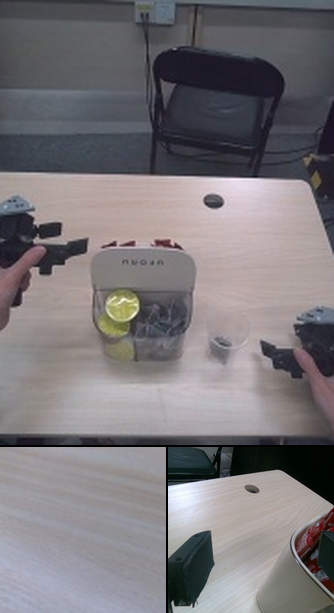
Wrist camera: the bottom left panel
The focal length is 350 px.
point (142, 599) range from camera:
129 millimeters
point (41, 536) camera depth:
145 millimeters
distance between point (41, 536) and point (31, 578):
19 millimeters
